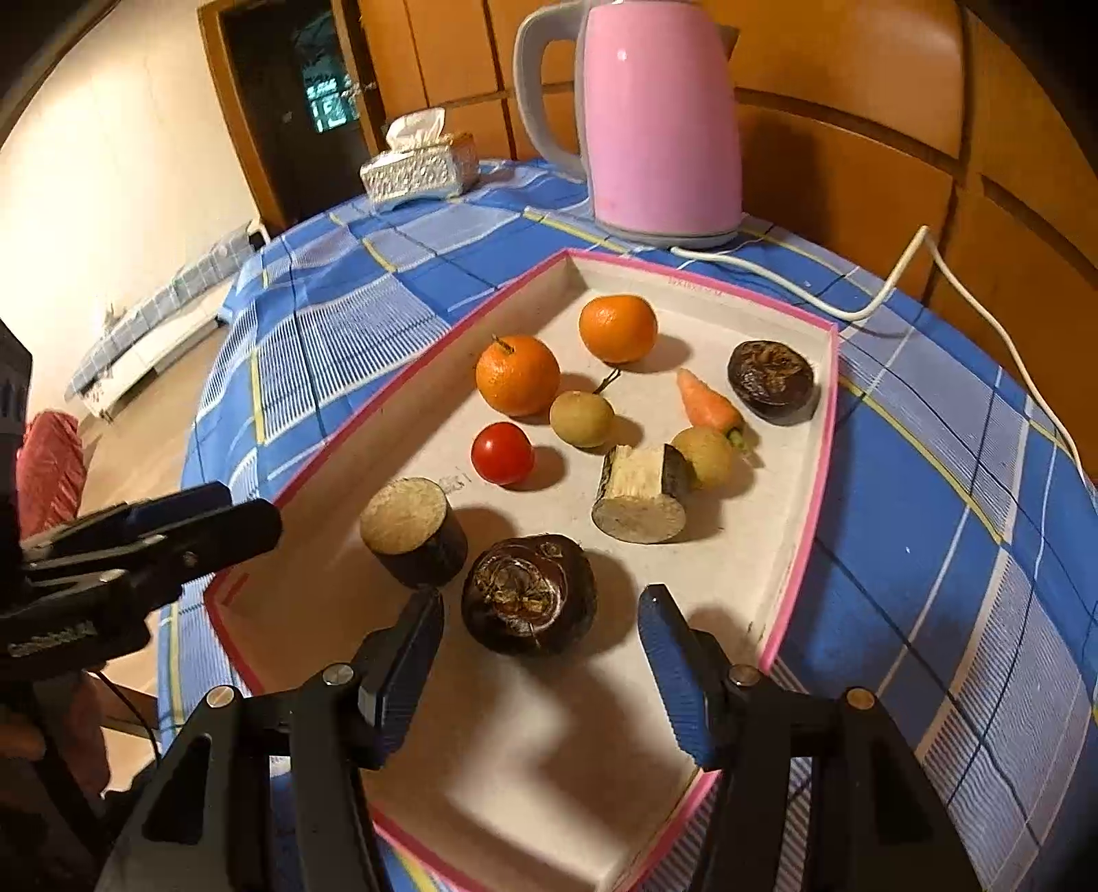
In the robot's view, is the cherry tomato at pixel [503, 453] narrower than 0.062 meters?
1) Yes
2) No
1
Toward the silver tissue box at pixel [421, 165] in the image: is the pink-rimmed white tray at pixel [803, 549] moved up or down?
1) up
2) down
1
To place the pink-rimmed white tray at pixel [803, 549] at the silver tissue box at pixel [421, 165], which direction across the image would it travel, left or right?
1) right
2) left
2
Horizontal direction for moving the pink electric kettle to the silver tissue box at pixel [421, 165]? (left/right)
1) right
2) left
2
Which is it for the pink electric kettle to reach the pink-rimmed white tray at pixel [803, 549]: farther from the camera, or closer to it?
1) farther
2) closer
2
